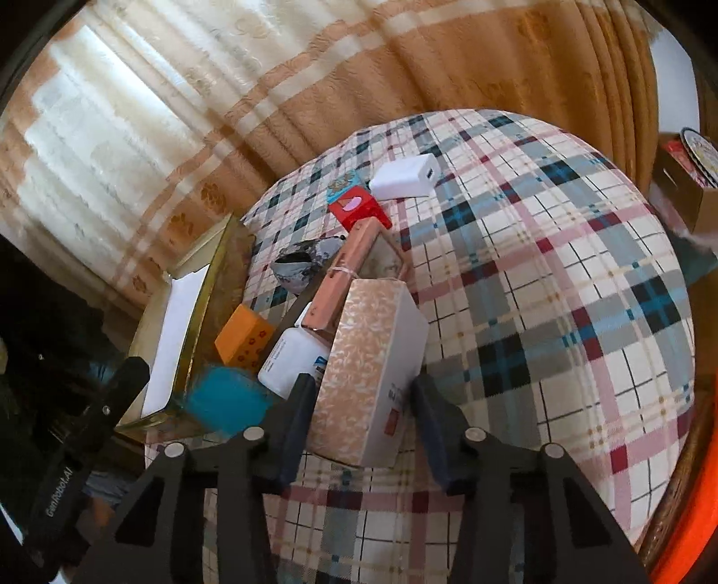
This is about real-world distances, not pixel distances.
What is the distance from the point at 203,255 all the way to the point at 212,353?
0.246 m

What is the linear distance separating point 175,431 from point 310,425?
19.7cm

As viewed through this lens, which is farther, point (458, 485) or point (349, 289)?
point (349, 289)

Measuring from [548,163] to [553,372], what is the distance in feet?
0.486

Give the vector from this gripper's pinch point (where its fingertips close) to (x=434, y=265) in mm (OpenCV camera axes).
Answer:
(43, -63, 33)

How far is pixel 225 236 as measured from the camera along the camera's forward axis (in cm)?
30.0

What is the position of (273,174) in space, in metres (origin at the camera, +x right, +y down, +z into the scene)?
(-0.183, -0.281, 0.503)

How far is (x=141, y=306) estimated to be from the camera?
845mm

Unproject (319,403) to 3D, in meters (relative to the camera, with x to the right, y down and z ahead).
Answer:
(-0.016, 0.034, 0.096)

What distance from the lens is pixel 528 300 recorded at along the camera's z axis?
113 mm

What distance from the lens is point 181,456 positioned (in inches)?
2.36

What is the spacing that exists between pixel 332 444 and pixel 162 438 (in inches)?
10.93

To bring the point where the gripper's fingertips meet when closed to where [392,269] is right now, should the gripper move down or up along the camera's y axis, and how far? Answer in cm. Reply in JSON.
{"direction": "up", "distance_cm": 6.0}

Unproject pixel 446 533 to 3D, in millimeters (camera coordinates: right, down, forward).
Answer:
(33, 87, 77)

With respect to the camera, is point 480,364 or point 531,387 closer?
point 531,387

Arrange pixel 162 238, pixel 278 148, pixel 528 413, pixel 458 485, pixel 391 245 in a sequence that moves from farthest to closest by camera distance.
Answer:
pixel 162 238, pixel 278 148, pixel 391 245, pixel 528 413, pixel 458 485

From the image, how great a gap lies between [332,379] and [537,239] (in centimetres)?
12.6

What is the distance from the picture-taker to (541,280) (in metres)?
0.113

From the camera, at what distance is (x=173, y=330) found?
13.16 inches

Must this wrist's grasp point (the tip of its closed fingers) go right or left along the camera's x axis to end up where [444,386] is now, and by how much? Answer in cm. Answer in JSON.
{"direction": "right", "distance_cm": 3.7}

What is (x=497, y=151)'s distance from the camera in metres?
0.179

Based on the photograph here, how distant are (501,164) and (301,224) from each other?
22.3cm

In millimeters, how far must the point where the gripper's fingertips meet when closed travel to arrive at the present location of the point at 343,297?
43

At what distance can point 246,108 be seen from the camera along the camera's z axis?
1.222 feet

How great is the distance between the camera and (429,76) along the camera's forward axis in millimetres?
321

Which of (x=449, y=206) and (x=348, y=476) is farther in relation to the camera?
(x=449, y=206)

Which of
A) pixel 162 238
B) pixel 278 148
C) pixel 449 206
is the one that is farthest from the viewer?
pixel 162 238
